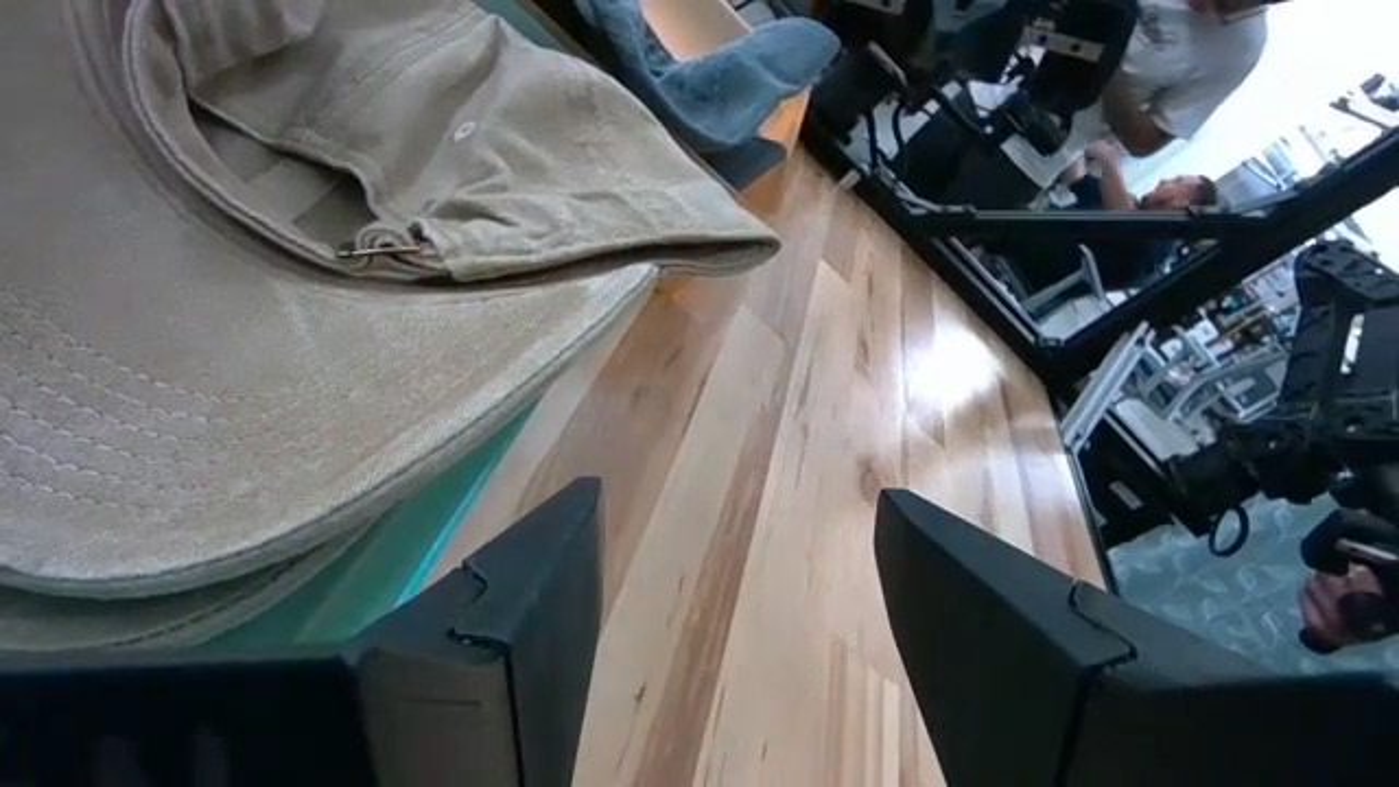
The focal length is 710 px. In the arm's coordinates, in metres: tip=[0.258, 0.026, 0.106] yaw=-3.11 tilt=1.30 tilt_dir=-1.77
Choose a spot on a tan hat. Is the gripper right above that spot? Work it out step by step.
Tan hat: at (254, 374)
Spot straight below the gripper: (448, 764)
Error right in the image: about -0.078 m
Error up in the image: about 0.042 m
Image right, in the arm's axes = (cos(yaw), sin(yaw)) = (cos(-3.11), sin(-3.11)) = (-1.000, -0.032)
Image up, in the arm's axes = (-sin(yaw), cos(yaw)) = (0.032, -1.000)
Move = error right * image right + error up * image up = -0.078 * (-1.000, -0.032) + 0.042 * (0.032, -1.000) = (0.079, -0.040) m
New position = tip + move = (0.258, 0.026) + (0.079, -0.040) = (0.337, -0.014) m
Distance to move = sqrt(0.079^2 + (-0.040)^2) = 0.089 m
Lined up (within 0.02 m)? 0.089 >= 0.02, so no
